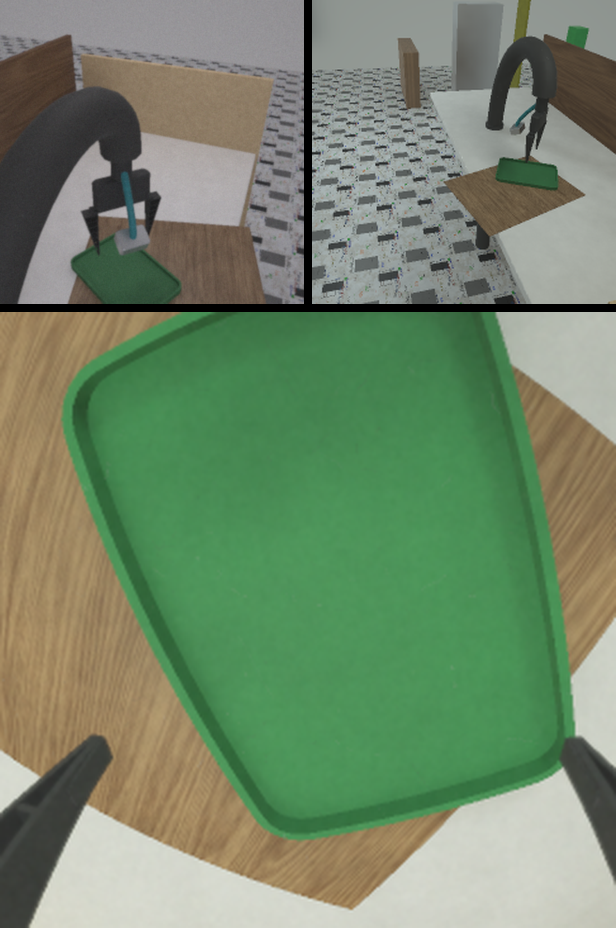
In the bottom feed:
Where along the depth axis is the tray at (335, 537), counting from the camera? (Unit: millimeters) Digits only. 160
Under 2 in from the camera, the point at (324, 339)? No
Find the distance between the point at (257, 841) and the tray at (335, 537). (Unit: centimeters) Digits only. 17.6
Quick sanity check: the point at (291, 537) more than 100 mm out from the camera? Yes
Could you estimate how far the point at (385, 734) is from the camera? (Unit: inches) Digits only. 7.6
